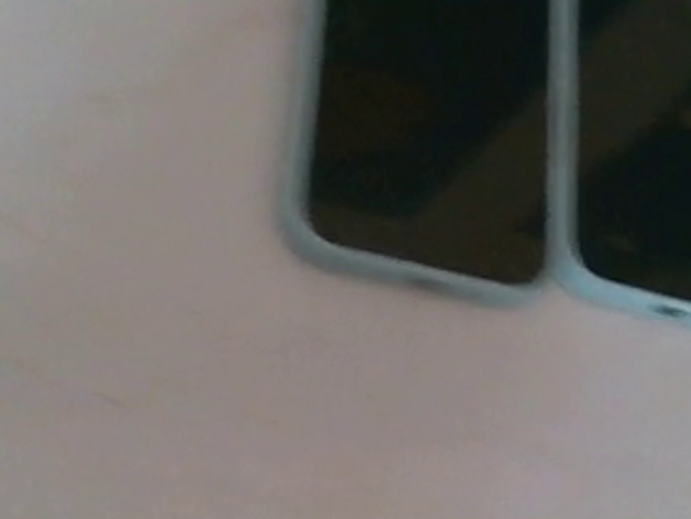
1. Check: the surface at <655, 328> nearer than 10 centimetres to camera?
no
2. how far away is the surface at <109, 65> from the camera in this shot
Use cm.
24.4 centimetres.
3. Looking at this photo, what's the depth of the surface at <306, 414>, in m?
Roughly 0.225 metres from the viewpoint.
